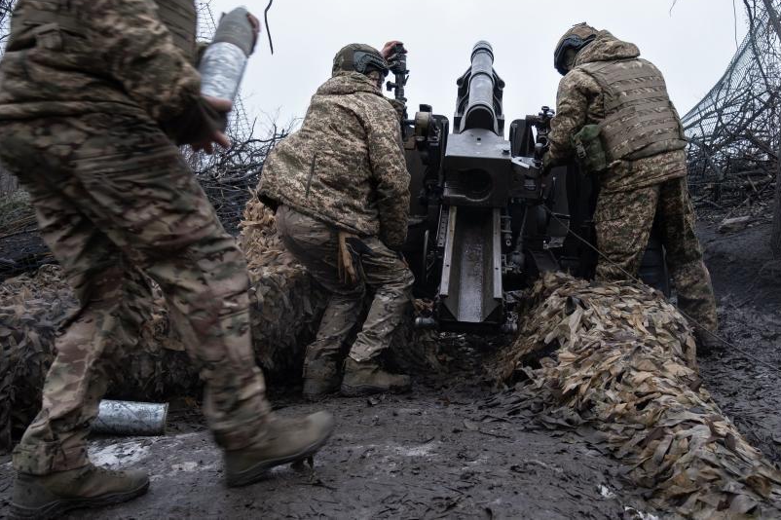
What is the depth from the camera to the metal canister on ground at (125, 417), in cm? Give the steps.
Edge pixels: (95, 416), (166, 420)
Real size parallel to the image plane ≈ 33.6 cm
Size in the image = sqrt((166 - 95)^2 + (420 - 416)^2) = 71 px
Focal length ≈ 760 px
Depth = focal length * real size / size in the image = 760 * 33.6 / 71 = 359.7 cm
